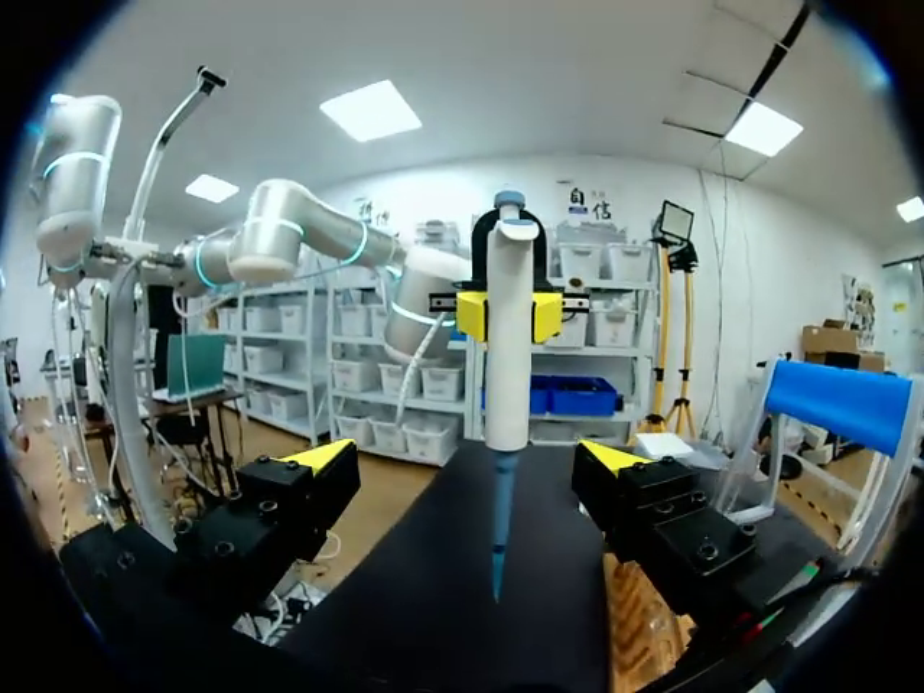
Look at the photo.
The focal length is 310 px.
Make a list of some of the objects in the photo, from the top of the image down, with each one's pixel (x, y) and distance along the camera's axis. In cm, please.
1. white storage bin: [627, 262], 169.5 cm
2. white storage bin: [582, 262], 180.5 cm
3. white storage bin: [378, 312], 213.2 cm
4. white storage bin: [355, 318], 223.3 cm
5. white storage bin: [292, 318], 233.6 cm
6. white storage bin: [259, 319], 250.3 cm
7. white storage bin: [612, 324], 171.7 cm
8. white storage bin: [573, 334], 174.2 cm
9. white storage bin: [257, 358], 254.1 cm
10. white storage bin: [231, 360], 275.1 cm
11. white storage bin: [391, 374], 213.5 cm
12. white storage bin: [348, 376], 218.8 cm
13. white storage bin: [446, 383], 207.2 cm
14. blue plastic bin: [571, 396], 174.5 cm
15. blue plastic bin: [540, 399], 180.0 cm
16. white storage bin: [283, 404], 250.9 cm
17. yellow tripod: [680, 409], 166.4 cm
18. white storage bin: [387, 435], 209.5 cm
19. white storage bin: [430, 439], 199.8 cm

